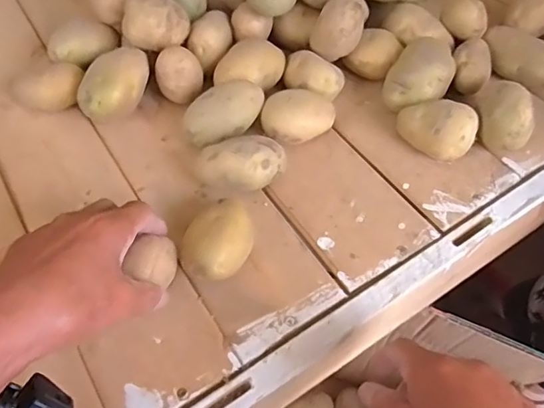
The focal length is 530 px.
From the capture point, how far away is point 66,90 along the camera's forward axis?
0.530m

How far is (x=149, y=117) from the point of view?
1.804ft

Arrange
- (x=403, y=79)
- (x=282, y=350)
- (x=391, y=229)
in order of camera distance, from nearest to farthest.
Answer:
(x=282, y=350), (x=391, y=229), (x=403, y=79)

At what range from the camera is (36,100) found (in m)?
0.536

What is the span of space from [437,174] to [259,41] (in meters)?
0.225

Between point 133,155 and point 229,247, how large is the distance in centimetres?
16.7

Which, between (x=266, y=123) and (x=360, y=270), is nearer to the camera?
(x=360, y=270)

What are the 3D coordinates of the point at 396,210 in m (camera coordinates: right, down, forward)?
(0.110, 0.006, 0.472)

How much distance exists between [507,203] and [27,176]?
0.440 metres

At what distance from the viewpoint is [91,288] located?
318mm

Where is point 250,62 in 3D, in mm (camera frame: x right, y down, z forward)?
(-22, -141, 530)

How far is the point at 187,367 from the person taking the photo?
1.302 feet

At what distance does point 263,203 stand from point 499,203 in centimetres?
21.0

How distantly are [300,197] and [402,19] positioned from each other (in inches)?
9.10

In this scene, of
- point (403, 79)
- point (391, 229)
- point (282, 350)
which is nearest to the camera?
point (282, 350)

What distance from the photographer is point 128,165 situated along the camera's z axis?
507mm

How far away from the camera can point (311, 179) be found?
493 millimetres

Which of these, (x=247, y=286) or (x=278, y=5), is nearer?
(x=247, y=286)

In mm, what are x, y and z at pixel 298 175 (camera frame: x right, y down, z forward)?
(24, -27, 494)

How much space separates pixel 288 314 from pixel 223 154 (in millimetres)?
145

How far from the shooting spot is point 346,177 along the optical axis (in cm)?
49.6

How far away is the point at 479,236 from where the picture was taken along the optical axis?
0.453m
